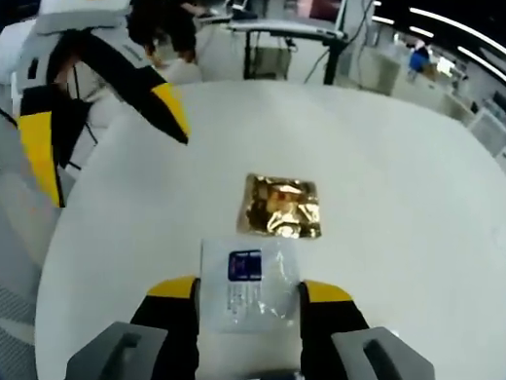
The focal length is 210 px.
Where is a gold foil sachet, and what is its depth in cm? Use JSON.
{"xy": [280, 206], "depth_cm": 16.9}
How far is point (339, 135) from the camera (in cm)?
26.0
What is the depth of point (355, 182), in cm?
19.6
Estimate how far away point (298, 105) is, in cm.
31.8
